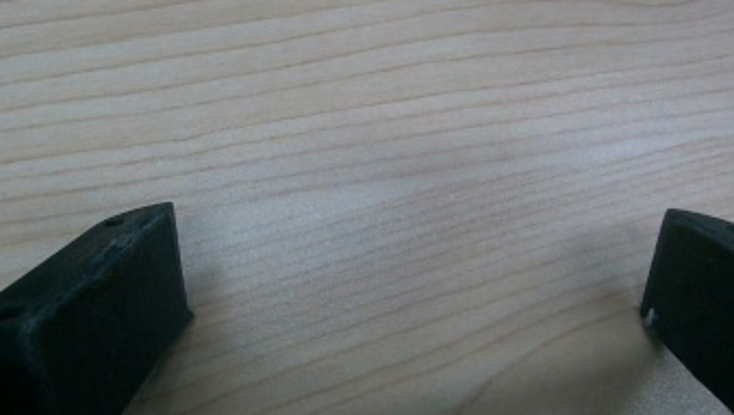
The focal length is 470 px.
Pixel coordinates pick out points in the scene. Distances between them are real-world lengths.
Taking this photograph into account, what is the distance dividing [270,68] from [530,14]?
0.077 metres

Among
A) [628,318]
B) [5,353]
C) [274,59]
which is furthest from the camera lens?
[274,59]

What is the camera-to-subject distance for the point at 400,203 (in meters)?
0.111

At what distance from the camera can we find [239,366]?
96 millimetres

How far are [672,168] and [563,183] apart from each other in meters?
0.028

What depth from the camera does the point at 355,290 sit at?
0.102 metres

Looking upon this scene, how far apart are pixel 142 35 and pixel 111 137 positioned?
0.034m

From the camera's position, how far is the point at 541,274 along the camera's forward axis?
0.104 metres

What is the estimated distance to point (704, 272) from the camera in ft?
0.240

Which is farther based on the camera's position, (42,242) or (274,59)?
(274,59)

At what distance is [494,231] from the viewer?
0.108 meters

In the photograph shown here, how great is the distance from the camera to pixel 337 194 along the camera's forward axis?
112 mm

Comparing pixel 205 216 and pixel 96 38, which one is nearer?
pixel 205 216

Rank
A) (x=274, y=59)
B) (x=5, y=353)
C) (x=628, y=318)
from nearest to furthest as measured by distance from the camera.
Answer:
(x=5, y=353) → (x=628, y=318) → (x=274, y=59)

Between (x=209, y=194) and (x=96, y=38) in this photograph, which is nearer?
(x=209, y=194)

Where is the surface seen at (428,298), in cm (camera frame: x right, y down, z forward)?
(1.3, 2.0, 10.2)

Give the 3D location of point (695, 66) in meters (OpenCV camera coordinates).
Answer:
(0.091, -0.039, 0.129)

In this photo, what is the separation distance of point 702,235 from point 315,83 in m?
0.093

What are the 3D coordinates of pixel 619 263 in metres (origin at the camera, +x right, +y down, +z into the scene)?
(0.057, 0.013, 0.105)

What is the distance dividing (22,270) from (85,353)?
0.192 feet

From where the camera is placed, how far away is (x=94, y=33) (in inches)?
5.24

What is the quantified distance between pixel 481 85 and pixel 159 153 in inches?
3.32

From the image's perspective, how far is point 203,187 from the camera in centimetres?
11.3
